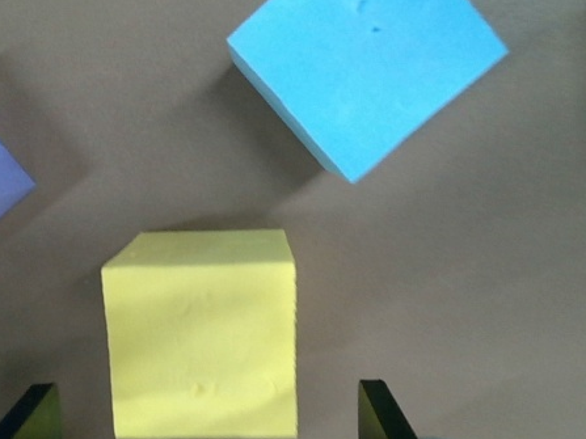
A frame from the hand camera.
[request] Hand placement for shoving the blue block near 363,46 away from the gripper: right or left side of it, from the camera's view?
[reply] left
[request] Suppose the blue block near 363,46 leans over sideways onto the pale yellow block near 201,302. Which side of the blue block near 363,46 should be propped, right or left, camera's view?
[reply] left
